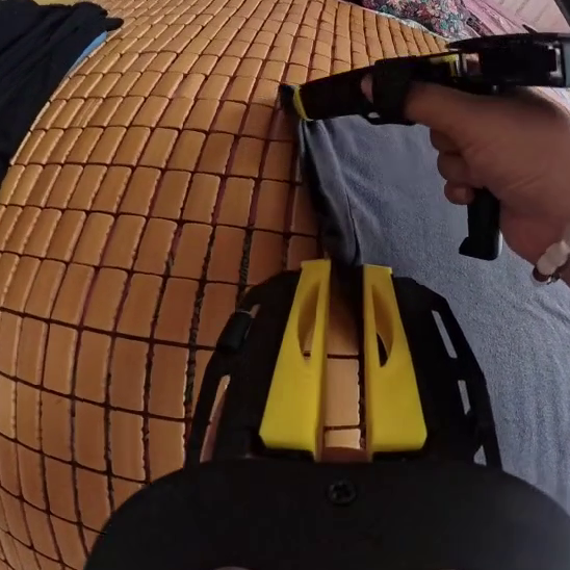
[INFO] farther from camera (point (264, 229) vs point (193, 19)): point (193, 19)
[INFO] point (564, 307) camera depth: 22.5 centimetres
[INFO] point (130, 131) range from camera: 24.0 centimetres
[INFO] depth of point (244, 123): 25.3 centimetres
[INFO] depth reading for point (121, 211): 21.6 centimetres
[INFO] lens-to-point (123, 126) distance: 24.3 centimetres
